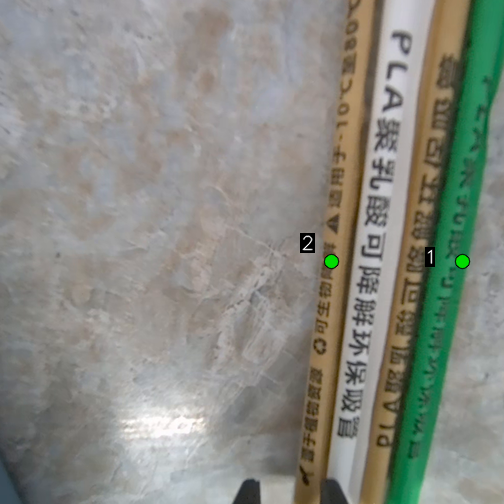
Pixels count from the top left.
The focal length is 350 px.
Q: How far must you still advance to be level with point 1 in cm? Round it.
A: 2 cm.
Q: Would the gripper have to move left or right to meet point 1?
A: Right.
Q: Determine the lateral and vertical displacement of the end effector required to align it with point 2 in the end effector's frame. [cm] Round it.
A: 1 cm to the right, 6 cm up.
